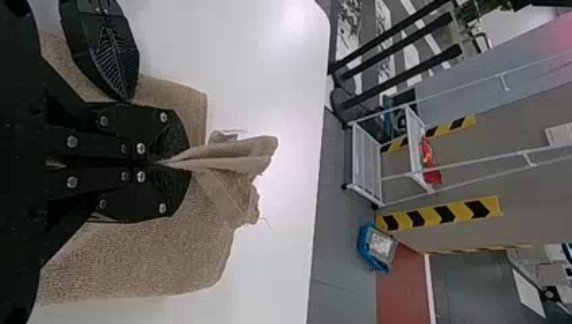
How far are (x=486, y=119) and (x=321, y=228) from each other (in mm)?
1316

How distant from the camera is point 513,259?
17.105ft

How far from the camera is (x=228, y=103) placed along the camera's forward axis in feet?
1.362

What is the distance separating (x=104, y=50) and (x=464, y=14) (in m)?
10.440

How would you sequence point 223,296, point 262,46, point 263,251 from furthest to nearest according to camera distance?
1. point 262,46
2. point 263,251
3. point 223,296

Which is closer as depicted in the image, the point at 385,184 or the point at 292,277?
the point at 292,277

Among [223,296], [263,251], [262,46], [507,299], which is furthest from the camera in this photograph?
[507,299]

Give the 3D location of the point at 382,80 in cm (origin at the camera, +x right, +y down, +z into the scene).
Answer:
(98.5, -86.1, 312.8)

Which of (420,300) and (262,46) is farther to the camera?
(420,300)

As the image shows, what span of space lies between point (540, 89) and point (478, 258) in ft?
9.492

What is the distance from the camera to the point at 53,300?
0.218 meters

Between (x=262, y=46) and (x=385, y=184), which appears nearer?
(x=262, y=46)

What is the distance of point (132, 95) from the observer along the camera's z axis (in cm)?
29.6

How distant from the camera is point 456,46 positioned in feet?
5.811

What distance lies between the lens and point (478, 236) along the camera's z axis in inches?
80.94

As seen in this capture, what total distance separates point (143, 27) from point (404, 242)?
2.440 metres

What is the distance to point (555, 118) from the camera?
5.417 feet

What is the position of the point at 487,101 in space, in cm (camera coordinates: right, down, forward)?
(133.4, -39.8, 196.4)

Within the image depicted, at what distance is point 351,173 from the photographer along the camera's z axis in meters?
2.153

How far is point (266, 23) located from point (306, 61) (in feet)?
0.359

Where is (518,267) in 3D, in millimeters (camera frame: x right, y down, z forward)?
(4326, 2031, 5499)

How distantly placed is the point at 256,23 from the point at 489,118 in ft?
6.440

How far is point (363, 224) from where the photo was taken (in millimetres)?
2099
